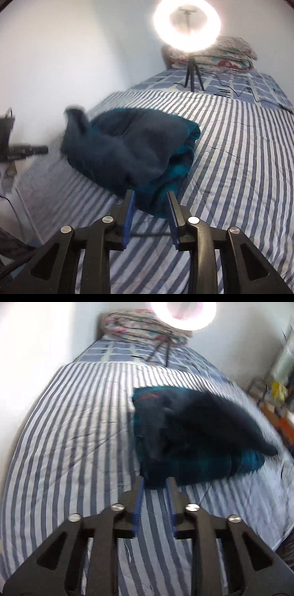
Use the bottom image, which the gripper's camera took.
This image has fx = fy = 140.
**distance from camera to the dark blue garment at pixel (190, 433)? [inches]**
Close to 8.0 inches.

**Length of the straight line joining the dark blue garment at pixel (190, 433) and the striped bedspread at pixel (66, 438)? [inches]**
Just about 8.7 inches.

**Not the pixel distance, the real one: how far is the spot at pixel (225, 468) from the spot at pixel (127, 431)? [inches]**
It's about 7.9 inches.

